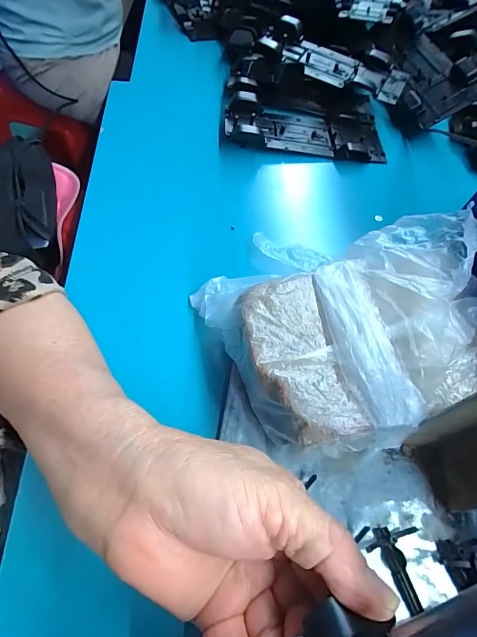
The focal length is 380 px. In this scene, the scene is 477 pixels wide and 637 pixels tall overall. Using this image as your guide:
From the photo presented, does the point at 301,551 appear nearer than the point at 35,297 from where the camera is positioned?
Yes

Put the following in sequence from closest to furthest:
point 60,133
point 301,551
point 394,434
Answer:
point 301,551, point 394,434, point 60,133

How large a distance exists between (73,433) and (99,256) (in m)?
0.648

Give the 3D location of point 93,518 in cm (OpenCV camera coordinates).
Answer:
(-6.0, 8.2, 16.1)

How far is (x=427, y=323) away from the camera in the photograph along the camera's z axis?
0.238 meters

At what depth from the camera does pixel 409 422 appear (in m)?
0.229

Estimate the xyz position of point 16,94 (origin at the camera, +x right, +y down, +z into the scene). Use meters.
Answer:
(-0.552, -0.559, 0.912)

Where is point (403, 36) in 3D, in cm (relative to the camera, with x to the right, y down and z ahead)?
(22.6, -38.6, 50.1)

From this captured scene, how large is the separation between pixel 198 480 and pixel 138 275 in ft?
2.162

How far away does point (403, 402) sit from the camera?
0.230 metres

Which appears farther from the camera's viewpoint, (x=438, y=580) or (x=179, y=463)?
(x=438, y=580)

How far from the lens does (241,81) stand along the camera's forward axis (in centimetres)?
45.0

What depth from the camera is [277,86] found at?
0.450m

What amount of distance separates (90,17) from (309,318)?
35.48 inches

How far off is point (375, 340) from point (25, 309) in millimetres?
220

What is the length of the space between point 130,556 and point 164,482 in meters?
0.031

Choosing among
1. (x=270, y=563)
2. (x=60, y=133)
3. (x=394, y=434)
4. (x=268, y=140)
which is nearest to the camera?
(x=270, y=563)

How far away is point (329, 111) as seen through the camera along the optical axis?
0.478 metres

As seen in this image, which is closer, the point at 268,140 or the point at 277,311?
the point at 277,311

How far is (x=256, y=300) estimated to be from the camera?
0.855 feet

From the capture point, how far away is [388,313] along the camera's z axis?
0.258m

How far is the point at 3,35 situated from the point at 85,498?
3.242 feet

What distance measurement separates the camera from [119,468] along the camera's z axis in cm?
16.1
